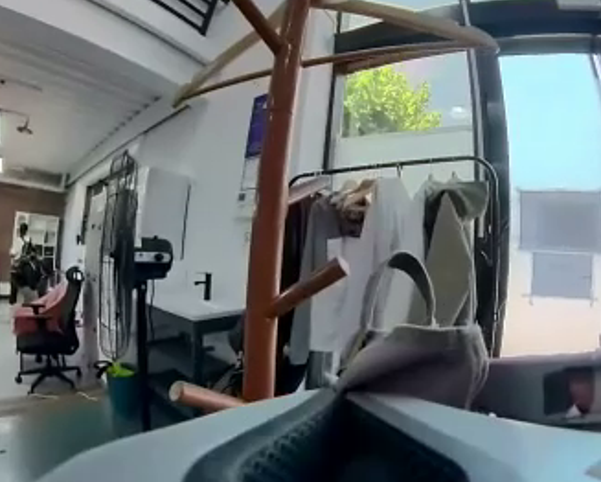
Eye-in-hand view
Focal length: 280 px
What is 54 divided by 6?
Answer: It is 9.
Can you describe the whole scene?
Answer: It is a bright indoor room with white walls and large windows that show a leafy tree and a building outside. A wooden post with pegs stands in front of clothes hanging on a dark rail, with a bag nearby. Further back are a sink with a black tap, a black fan and an office chair.
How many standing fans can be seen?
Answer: There is one standing fan.
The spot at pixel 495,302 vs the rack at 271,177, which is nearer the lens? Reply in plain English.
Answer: Comparing the spot at pixel 495,302 with the rack at 271,177, the nearer to the camera is the rack at 271,177.
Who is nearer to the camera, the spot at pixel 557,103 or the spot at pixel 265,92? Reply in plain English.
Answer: Comparing how far the spot at pixel 557,103 and the spot at pixel 265,92 are from the camera, the nearer is the spot at pixel 557,103.
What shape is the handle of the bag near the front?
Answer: The handle is a curved arch, like an upside-down U.
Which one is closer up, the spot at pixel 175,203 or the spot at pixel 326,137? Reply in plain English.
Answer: Of the spot at pixel 175,203 and the spot at pixel 326,137, the camera is closer to the spot at pixel 326,137.
